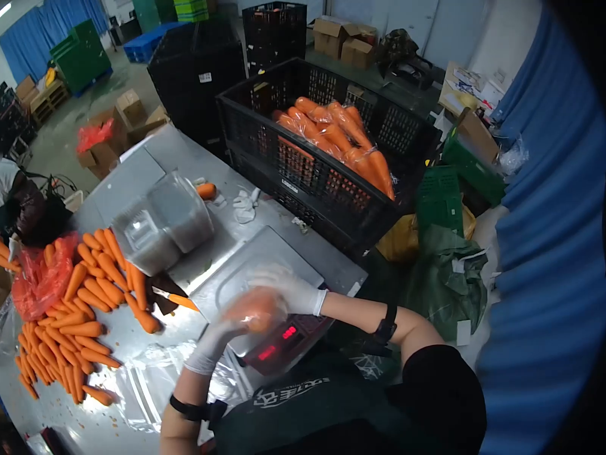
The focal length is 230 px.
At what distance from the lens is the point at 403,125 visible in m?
0.68

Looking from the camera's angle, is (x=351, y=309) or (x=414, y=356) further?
(x=351, y=309)

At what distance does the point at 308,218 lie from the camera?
2.507 feet

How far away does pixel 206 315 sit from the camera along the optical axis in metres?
0.53

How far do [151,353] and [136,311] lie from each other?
0.15 metres

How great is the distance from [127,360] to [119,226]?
0.45 m

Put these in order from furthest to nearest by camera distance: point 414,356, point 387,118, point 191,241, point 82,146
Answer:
point 82,146 → point 387,118 → point 191,241 → point 414,356

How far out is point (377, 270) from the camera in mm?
1627

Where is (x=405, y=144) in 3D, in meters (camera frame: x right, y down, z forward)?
(0.372, -0.285, 0.731)

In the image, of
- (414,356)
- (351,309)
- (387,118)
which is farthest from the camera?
(387,118)

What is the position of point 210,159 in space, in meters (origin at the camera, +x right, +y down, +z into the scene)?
(-0.357, -0.269, 0.839)

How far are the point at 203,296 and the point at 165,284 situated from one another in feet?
0.62

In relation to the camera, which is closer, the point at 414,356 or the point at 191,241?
the point at 414,356

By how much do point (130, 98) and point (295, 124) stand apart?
8.035 feet

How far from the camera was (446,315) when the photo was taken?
0.93 m

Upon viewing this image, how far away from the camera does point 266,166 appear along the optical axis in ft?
2.31

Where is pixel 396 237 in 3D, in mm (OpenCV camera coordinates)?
(665, 71, 1559)

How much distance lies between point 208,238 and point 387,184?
23.81 inches

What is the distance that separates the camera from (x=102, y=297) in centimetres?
54.8

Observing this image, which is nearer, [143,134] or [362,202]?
[362,202]

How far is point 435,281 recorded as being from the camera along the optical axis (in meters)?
1.04

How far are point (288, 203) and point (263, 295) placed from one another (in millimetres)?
405

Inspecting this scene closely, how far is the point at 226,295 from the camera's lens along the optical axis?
555 millimetres
